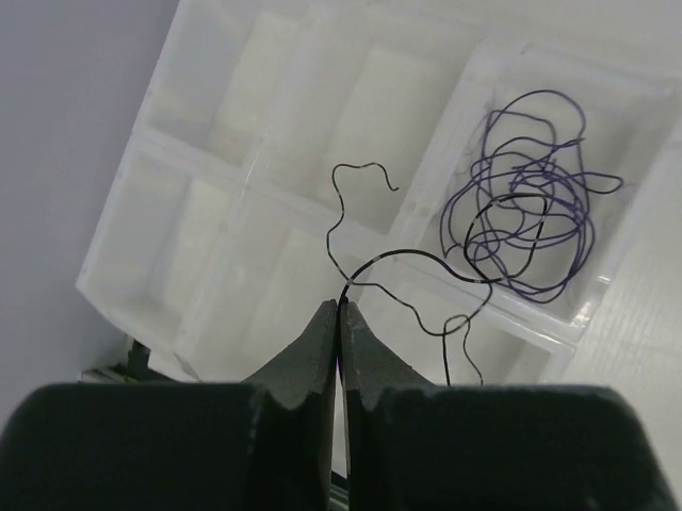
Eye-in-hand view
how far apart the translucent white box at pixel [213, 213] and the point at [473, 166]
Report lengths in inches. 9.5 inches
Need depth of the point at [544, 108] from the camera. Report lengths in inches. 12.3 inches
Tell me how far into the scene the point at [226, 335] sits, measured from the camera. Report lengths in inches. 14.2 inches
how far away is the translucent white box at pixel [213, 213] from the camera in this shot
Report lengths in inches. 15.9 inches
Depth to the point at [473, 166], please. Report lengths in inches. 12.9 inches
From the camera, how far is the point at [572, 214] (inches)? 12.1 inches
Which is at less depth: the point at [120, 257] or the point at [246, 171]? the point at [246, 171]
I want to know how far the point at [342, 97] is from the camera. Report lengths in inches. 13.9 inches
